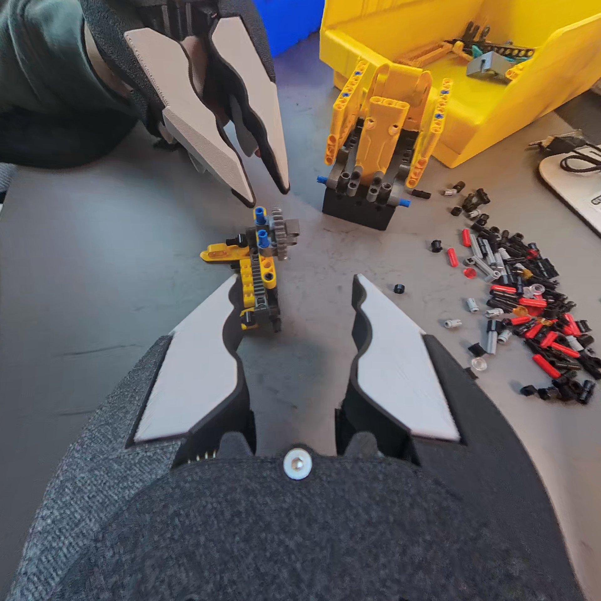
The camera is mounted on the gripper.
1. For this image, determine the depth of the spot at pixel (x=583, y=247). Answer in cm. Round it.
21
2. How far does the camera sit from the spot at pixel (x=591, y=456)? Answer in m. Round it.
0.15
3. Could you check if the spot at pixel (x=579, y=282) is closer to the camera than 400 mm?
yes
